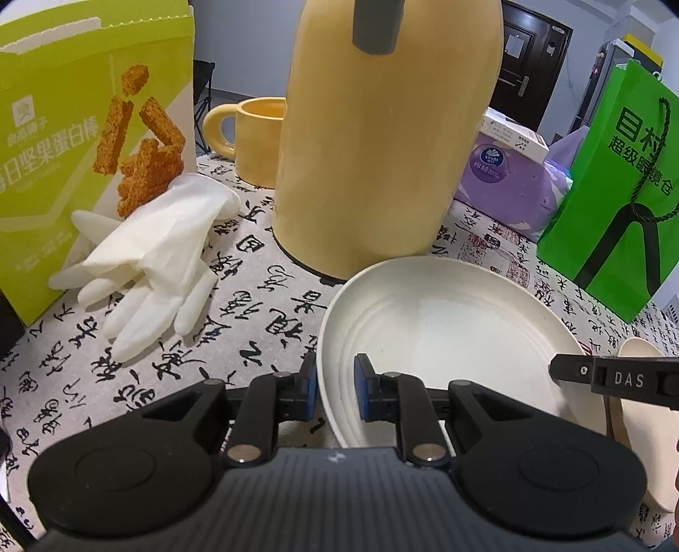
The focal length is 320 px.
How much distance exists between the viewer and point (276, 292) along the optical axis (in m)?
0.21

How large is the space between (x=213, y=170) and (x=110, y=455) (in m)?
0.33

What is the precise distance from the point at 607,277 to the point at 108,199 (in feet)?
1.63

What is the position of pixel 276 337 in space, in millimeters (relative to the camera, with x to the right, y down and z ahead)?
(-37, 33, 187)

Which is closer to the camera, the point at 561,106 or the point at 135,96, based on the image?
the point at 135,96

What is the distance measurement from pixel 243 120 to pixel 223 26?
354.2cm

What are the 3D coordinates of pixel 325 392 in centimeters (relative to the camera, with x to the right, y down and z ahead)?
(-0.5, 4.7, 13.0)

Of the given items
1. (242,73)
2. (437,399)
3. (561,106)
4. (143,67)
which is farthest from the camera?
(561,106)

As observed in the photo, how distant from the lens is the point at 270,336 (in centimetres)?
18.7

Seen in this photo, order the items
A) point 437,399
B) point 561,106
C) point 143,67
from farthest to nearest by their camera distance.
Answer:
point 561,106
point 143,67
point 437,399

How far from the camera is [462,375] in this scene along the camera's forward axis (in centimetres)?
17.8

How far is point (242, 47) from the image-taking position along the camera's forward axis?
2486 millimetres

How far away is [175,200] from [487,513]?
0.25 m

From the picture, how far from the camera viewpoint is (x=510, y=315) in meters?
0.21

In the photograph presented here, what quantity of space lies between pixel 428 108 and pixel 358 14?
0.207ft

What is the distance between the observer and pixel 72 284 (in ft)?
0.53

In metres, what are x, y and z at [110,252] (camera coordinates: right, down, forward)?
(-0.146, -0.019, 0.165)

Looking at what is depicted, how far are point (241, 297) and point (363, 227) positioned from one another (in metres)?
0.09

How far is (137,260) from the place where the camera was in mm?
166

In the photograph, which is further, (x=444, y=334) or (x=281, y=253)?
(x=281, y=253)

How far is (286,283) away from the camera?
0.22 metres

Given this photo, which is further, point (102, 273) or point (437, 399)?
point (102, 273)

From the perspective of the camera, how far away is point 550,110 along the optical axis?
3026mm
